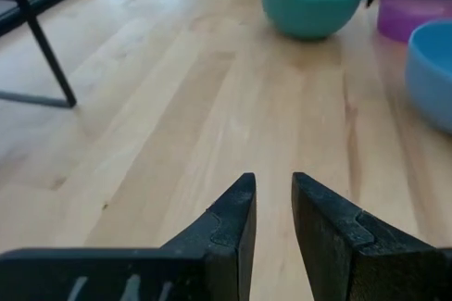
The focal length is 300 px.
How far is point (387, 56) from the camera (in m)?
0.398
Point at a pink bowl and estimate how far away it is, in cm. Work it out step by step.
Pixel: (428, 6)
Edge pixels: (378, 13), (451, 18)
Span in pixels = √((451 − 378)² + (18 − 13)²) = 73 px
Real span ≈ 10.3 cm
Depth = focal length × real span / span in pixels = 300 × 10.3 / 73 = 42.3 cm
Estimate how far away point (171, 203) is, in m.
0.235
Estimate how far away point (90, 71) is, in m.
0.367
